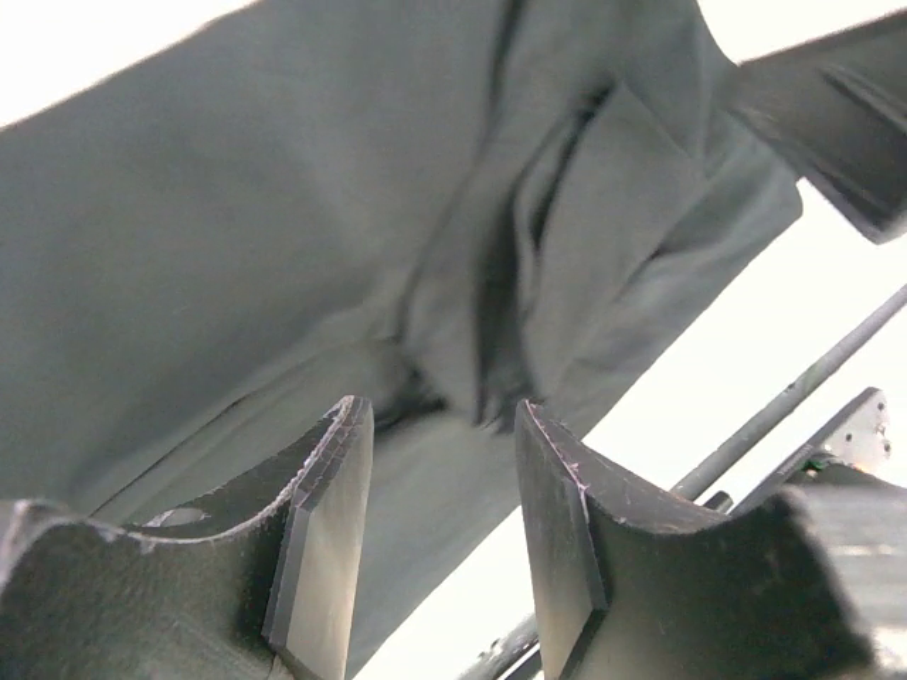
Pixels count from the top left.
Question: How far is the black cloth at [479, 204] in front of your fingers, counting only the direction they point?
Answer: Around 11 cm

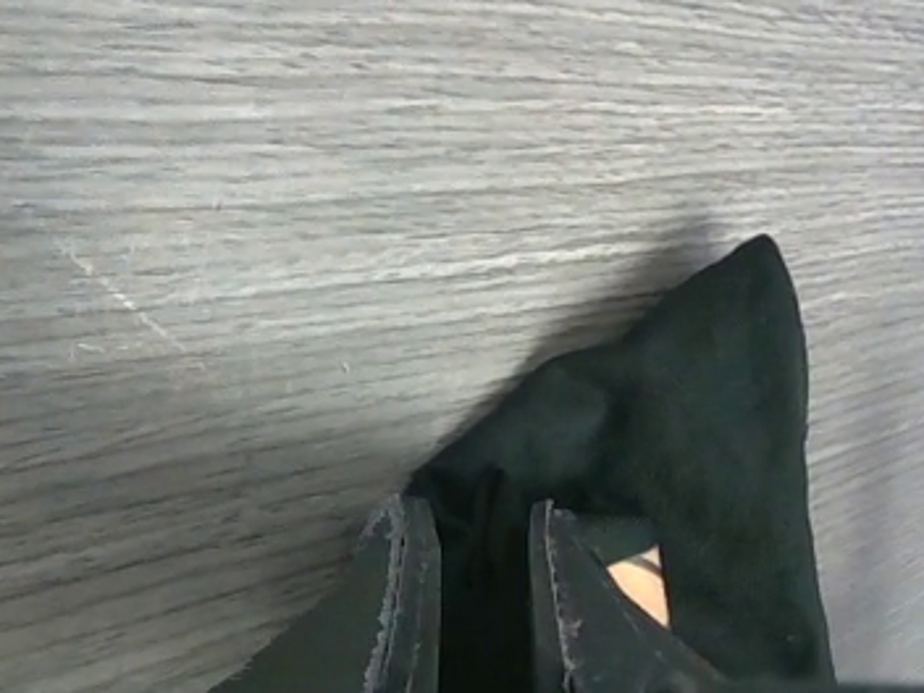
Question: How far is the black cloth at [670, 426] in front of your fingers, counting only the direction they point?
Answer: Around 3 cm

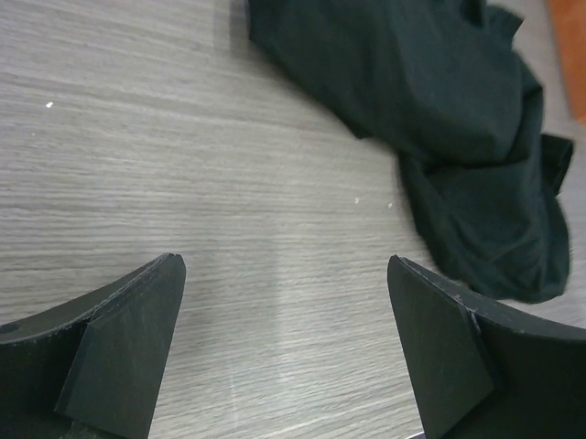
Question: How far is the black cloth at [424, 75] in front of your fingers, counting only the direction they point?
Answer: Around 17 cm

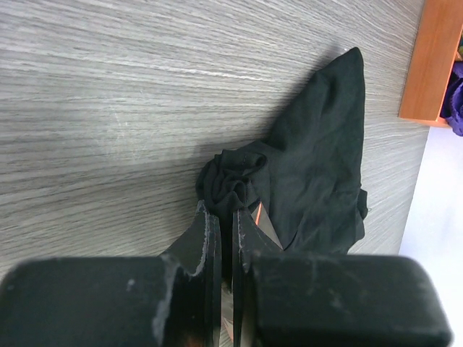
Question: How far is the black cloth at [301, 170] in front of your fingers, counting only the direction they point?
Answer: Around 8 cm

